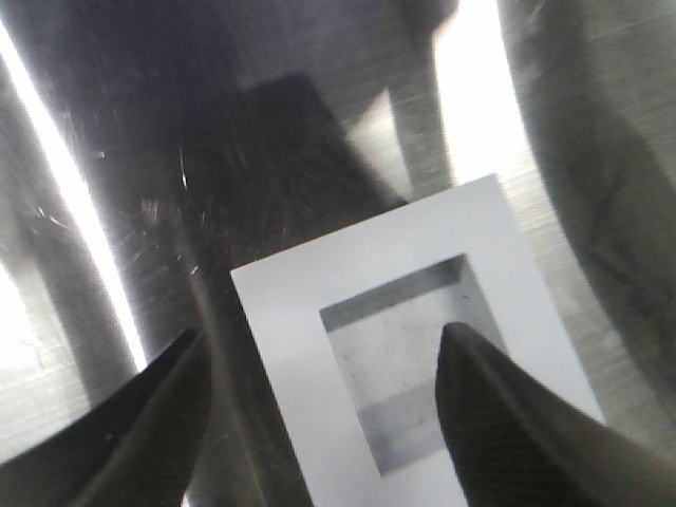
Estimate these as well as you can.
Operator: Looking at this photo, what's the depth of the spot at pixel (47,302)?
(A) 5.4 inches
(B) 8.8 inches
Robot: (B) 8.8 inches
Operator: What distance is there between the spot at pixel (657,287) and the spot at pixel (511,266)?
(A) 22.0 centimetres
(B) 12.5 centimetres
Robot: (B) 12.5 centimetres
